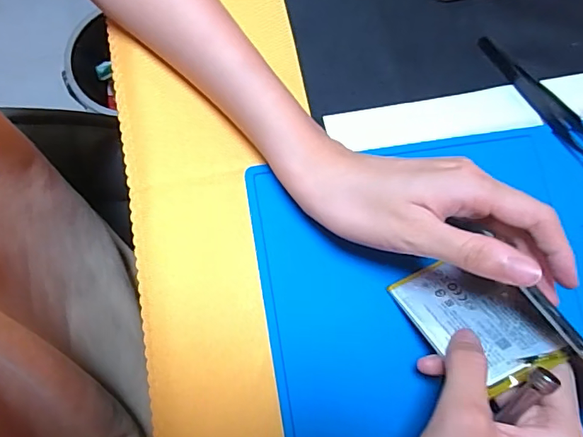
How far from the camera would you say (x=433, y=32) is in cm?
34.7

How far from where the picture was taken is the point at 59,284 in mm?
328

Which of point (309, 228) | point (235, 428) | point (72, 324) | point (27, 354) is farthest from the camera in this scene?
point (72, 324)

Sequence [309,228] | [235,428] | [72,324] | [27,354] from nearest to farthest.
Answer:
1. [27,354]
2. [235,428]
3. [309,228]
4. [72,324]

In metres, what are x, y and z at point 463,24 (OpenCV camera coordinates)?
(0.116, -0.131, 0.347)

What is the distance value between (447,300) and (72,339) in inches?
10.32

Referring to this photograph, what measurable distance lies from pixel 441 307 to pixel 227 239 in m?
0.13

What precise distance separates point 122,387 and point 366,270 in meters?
0.22

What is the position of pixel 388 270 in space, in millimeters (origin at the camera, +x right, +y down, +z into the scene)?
(58, 33, 289)

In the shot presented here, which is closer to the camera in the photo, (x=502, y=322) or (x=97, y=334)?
(x=502, y=322)

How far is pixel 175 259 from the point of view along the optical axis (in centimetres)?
28.2

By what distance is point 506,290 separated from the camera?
0.876 ft

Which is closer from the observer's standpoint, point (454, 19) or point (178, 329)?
point (178, 329)

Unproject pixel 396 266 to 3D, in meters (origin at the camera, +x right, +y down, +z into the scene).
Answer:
(0.063, 0.031, 0.292)

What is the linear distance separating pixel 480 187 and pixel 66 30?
0.87 meters

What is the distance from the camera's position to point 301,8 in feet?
1.14

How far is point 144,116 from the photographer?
1.021 feet

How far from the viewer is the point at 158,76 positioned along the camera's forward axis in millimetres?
321

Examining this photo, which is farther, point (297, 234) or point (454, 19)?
point (454, 19)

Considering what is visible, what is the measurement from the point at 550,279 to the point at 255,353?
0.530 feet

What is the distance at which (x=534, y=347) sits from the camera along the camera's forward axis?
24.3 cm

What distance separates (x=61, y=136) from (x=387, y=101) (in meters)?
0.33

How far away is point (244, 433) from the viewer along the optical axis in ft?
0.85
